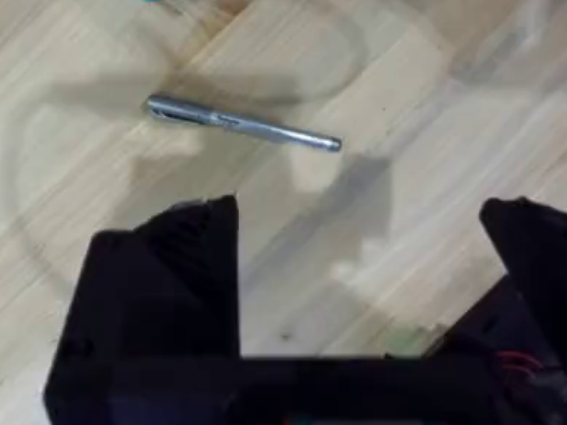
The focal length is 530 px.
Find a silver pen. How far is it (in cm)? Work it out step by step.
Location: (242, 126)
Edge pixels: (145, 103), (342, 144)
Size in pixels = √((342 - 145)² + (144 - 103)²) = 201 px
Actual size ≈ 14.4 cm
Depth = focal length × actual size / size in pixels = 530 × 14.4 / 201 = 38.0 cm
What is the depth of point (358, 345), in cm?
41.0
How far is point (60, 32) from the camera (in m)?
0.368
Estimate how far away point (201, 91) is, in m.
0.381
